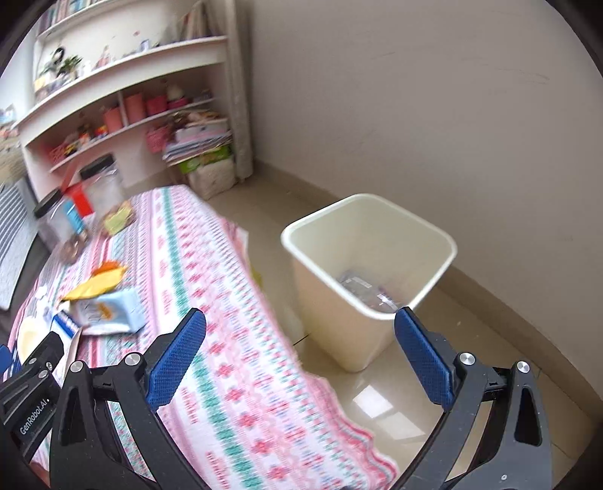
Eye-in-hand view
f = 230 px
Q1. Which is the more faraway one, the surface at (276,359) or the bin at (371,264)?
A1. Of the pair the surface at (276,359) and the bin at (371,264), the one farther out is the bin at (371,264).

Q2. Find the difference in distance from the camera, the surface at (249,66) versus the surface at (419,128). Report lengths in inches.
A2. The depth of the surface at (249,66) minus the depth of the surface at (419,128) comes out to 14.4 inches.

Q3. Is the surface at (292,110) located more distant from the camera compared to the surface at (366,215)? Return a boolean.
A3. true

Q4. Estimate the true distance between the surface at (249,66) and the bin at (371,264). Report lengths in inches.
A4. As the crow flies, the surface at (249,66) to the bin at (371,264) is 39.3 inches.

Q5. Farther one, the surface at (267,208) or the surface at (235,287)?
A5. Comparing how far the surface at (267,208) and the surface at (235,287) are from the camera, the farther is the surface at (267,208).

